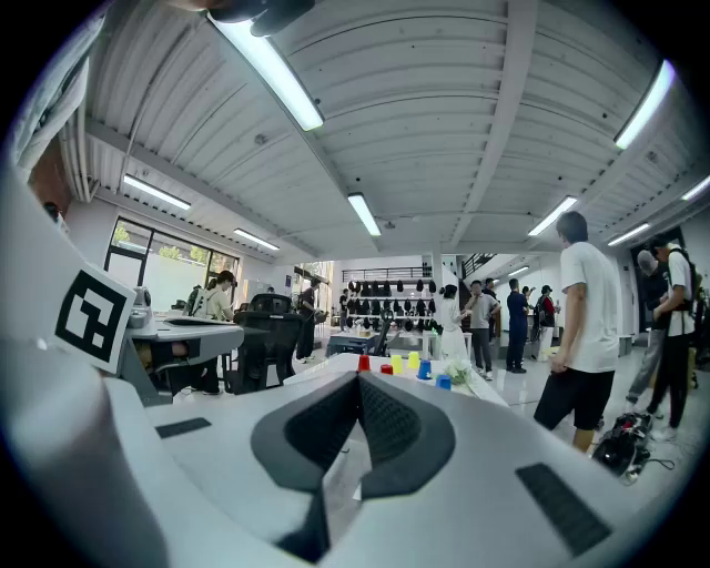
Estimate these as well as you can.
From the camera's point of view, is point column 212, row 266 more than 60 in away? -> yep
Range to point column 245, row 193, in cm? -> 226.7 cm
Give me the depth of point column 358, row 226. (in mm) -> 3427 mm
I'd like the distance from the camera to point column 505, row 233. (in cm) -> 305.8 cm
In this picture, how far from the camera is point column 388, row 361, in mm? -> 975 mm
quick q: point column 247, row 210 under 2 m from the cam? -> nope
